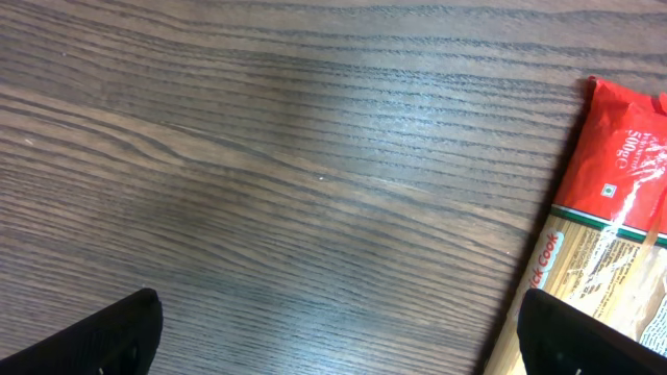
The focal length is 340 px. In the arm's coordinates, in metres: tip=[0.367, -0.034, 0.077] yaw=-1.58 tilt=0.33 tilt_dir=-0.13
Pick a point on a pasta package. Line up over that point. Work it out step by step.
Pasta package: at (598, 259)
Spot straight below the gripper: (327, 231)
Error right in the image ≈ 0.134 m
Error up in the image ≈ -0.009 m
Image right, in the arm's axes = (cos(yaw), sin(yaw)) = (cos(-1.58), sin(-1.58)) = (-0.009, -1.000)
Image up, in the arm's axes = (-sin(yaw), cos(yaw)) = (1.000, -0.009)
Move = error right × image right + error up × image up = 0.134 × (-0.009, -1.000) + (-0.009) × (1.000, -0.009) = (-0.010, -0.134) m
Goal = tip + move = (0.367, -0.034) + (-0.010, -0.134) = (0.357, -0.168) m
Length of the move = √((-0.010)² + (-0.134)²) = 0.134 m
Lined up to begin with (within 0.02 m)? 0.134 ≥ 0.02, so no
